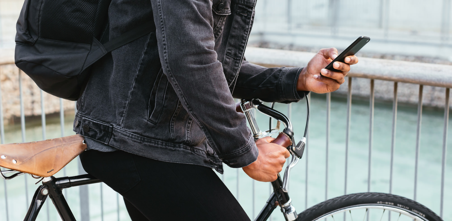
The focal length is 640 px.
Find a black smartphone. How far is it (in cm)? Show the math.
Location: (349, 51)
Opposite edges: (320, 74), (368, 36)
Apparent size = sqrt((368 - 320)**2 + (74 - 36)**2) = 61 px
True size ~ 12.0 cm
Depth = focal length * true size / apparent size = 640 * 12.0 / 61 = 125.9 cm
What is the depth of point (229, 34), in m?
1.280
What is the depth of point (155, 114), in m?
1.237
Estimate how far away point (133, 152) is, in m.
1.236
